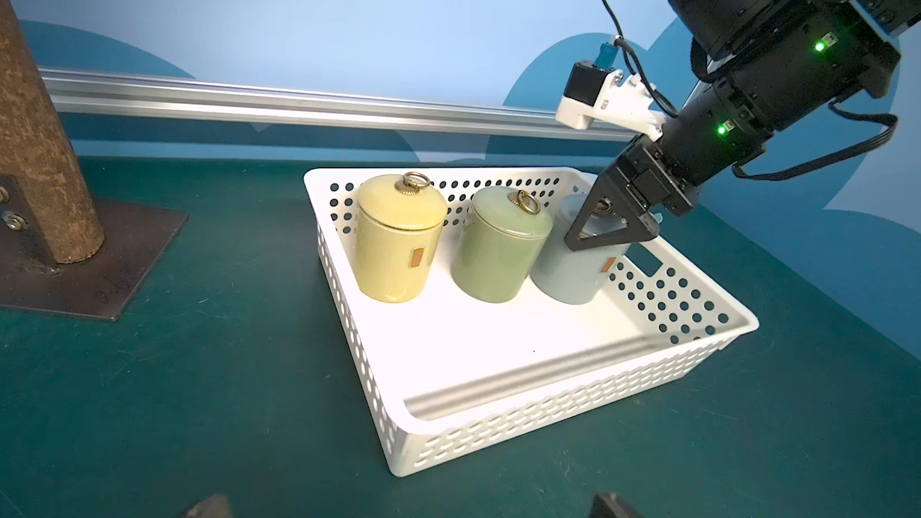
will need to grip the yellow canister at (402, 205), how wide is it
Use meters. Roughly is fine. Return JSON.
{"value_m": 0.07}
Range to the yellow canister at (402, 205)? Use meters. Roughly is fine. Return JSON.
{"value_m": 0.30}
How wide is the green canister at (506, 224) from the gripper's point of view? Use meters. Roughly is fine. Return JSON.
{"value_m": 0.07}
